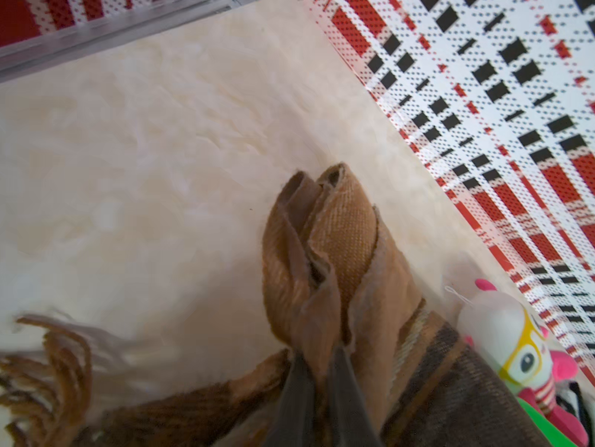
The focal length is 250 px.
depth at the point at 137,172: 22 centimetres
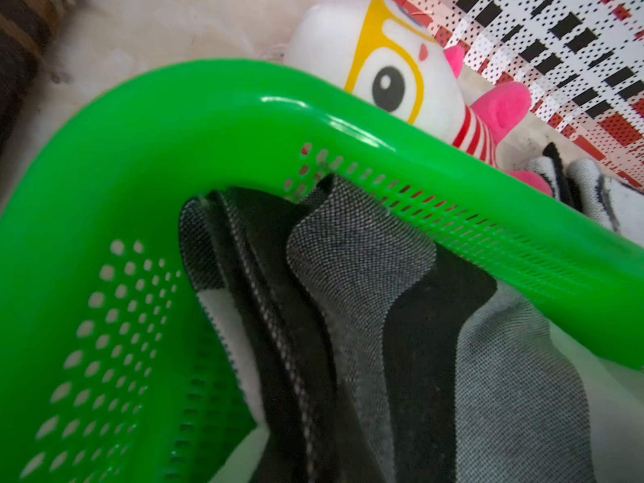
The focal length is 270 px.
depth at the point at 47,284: 7 centimetres
